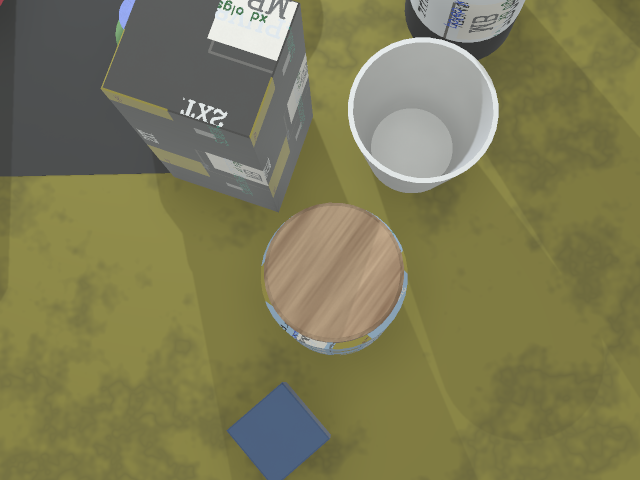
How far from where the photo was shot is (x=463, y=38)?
0.61m

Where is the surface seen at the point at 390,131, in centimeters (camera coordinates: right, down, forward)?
(4.8, -7.3, 64.6)

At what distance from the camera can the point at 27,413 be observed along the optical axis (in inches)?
24.74

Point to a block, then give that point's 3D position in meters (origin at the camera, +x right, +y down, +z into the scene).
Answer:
(279, 433), at (-0.025, 0.117, 0.578)

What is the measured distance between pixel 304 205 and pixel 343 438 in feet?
0.51

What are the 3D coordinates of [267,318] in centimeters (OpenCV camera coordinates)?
(-3.5, 5.2, 63.4)

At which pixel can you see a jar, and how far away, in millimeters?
(334,277), 488 millimeters

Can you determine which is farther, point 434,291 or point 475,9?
point 434,291

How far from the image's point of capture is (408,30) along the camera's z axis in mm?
660

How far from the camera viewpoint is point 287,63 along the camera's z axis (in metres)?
0.48

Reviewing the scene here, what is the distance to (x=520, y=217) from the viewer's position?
2.098 feet

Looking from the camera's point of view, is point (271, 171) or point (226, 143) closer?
point (226, 143)

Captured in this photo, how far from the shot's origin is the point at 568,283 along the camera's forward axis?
24.89 inches

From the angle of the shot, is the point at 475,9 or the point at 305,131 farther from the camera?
the point at 305,131

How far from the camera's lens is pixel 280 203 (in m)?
0.64

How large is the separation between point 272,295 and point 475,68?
0.19 meters

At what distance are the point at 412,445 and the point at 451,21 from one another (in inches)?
10.66

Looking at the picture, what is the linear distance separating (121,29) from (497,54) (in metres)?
0.25

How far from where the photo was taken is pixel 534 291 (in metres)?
0.63
